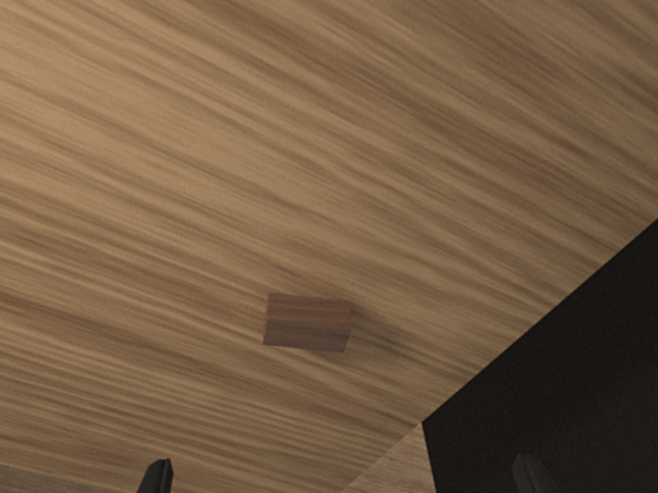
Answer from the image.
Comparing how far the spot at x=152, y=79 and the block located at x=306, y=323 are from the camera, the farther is the block located at x=306, y=323.
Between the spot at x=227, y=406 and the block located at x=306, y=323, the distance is 160 millimeters.
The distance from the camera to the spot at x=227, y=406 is 527 millimeters.
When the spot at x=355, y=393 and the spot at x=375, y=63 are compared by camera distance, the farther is the spot at x=355, y=393.
